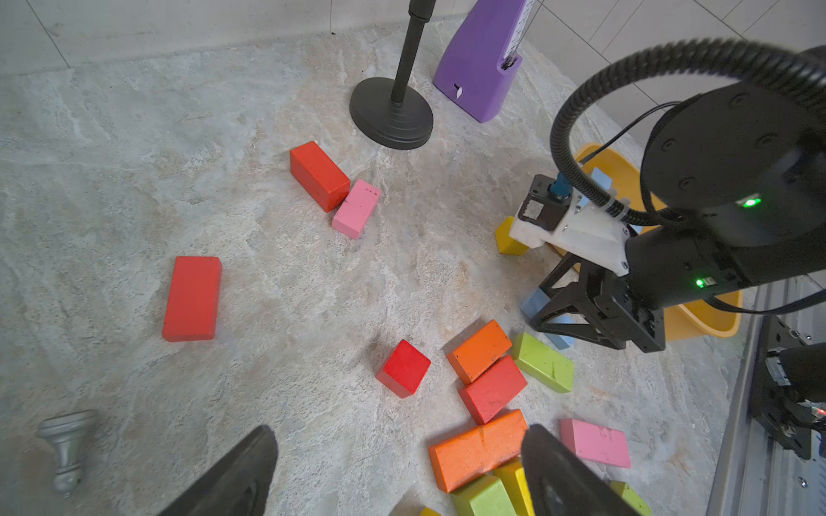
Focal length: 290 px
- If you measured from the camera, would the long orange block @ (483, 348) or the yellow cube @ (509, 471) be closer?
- The yellow cube.
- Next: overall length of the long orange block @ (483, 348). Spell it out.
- Two inches.
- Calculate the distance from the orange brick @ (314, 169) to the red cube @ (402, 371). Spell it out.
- Seven inches.
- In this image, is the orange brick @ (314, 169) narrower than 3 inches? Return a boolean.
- True
